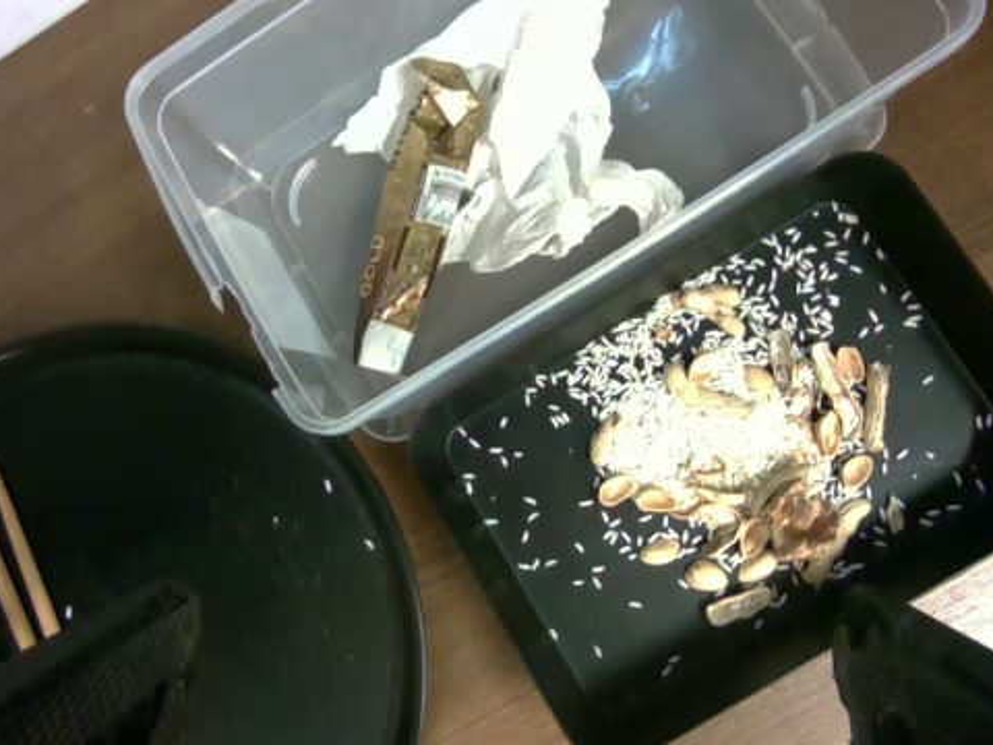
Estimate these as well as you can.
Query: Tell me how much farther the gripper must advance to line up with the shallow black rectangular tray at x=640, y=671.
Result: Approximately 17.3 cm.
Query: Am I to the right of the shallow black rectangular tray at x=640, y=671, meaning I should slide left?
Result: no
